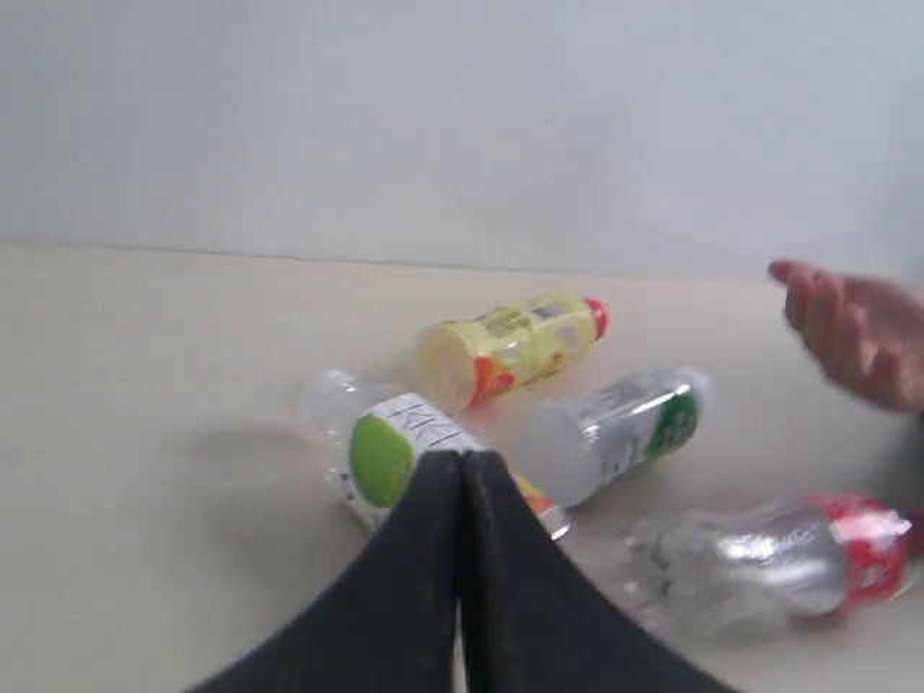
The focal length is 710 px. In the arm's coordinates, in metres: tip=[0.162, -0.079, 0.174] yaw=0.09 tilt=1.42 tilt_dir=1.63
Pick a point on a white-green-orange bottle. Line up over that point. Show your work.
White-green-orange bottle: at (378, 452)
Spot straight below the gripper: below the image
Offset right in the image ≈ -0.013 m
Offset up in the image ≈ 0.198 m
Image right, in the arm's axes = (cos(yaw), sin(yaw)) = (cos(0.09), sin(0.09)) = (0.996, 0.090)
Image up, in the arm's axes = (-sin(yaw), cos(yaw)) = (-0.090, 0.996)
Move = offset right × image right + offset up × image up = -0.013 × (0.996, 0.090) + 0.198 × (-0.090, 0.996) = (-0.031, 0.196) m
Target = tip + move = (0.162, -0.079) + (-0.031, 0.196) = (0.131, 0.117) m
Length of the move = √((-0.031)² + 0.196²) = 0.198 m
Already lined up (within 0.02 m)? 0.198 ≥ 0.02, so no
